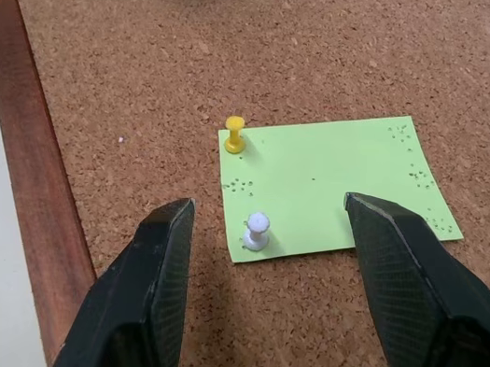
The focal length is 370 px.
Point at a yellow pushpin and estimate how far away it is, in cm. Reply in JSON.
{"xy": [234, 134], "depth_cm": 13.1}
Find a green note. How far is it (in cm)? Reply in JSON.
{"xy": [329, 181], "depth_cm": 13.1}
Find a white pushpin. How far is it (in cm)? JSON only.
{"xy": [258, 230], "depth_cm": 10.6}
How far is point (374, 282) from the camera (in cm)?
9.6
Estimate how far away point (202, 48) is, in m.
0.163
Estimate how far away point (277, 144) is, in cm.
13.8
